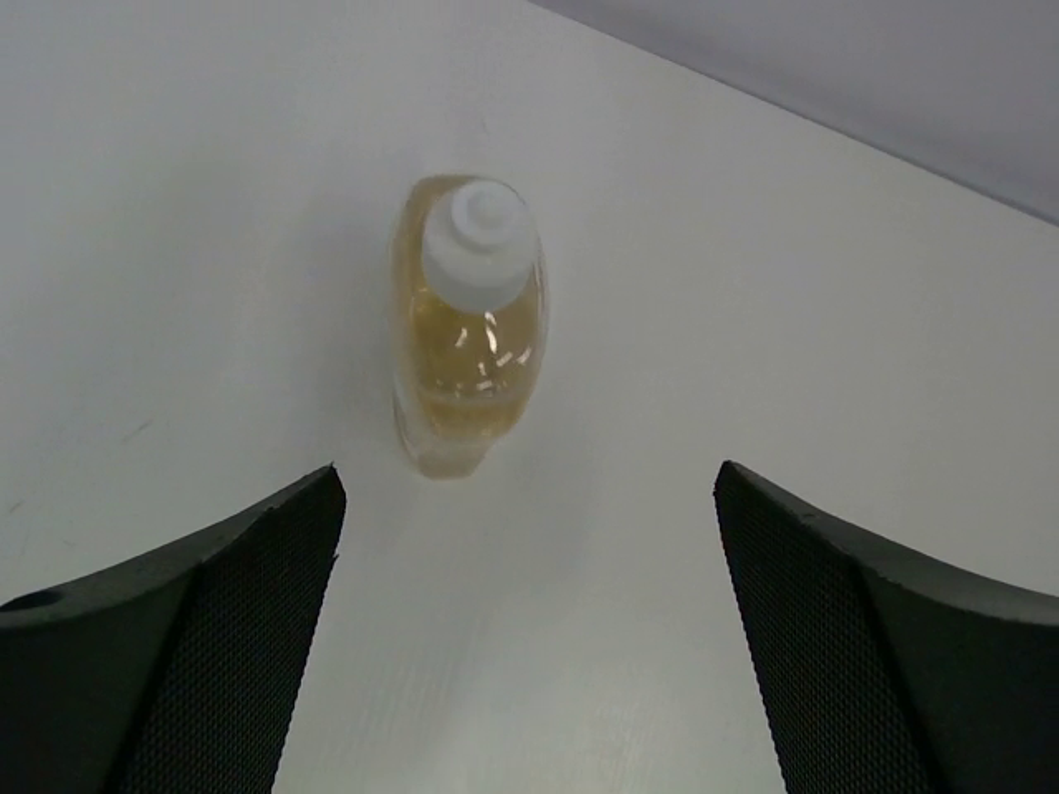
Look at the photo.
Give me the depth of the white cap at pixel (480, 232). [inches] Use a full sentence.
Answer: The camera sees the white cap at pixel (480, 232) at a depth of 6.6 inches.
What's the distance from my viewpoint to the bottle at pixel (469, 313) in inches? Use a full sentence.
Answer: From where the picture was taken, the bottle at pixel (469, 313) is about 7.3 inches away.
Determine the distance from the white cap at pixel (480, 232) to the bottle at pixel (469, 313). [inches] Use a full sentence.
Answer: Measured point to point, the white cap at pixel (480, 232) and the bottle at pixel (469, 313) are 1.0 inches apart.
How wide is the white cap at pixel (480, 232), so I know how far to open the claw in inches? Use a full sentence.
Answer: The physical width of the white cap at pixel (480, 232) comes out to 1.2 inches.
